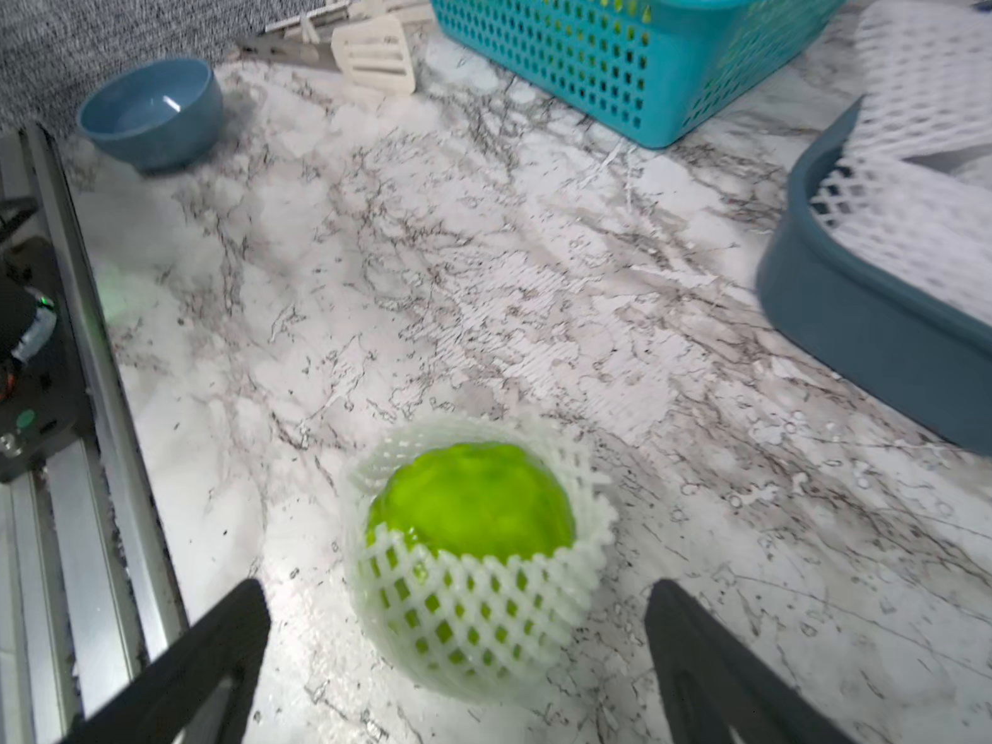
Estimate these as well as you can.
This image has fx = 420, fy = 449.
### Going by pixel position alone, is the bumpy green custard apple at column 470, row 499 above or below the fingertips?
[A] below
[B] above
B

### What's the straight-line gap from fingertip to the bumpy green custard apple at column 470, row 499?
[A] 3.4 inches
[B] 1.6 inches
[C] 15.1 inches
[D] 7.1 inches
B

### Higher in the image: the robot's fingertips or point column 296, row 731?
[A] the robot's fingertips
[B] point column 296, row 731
A

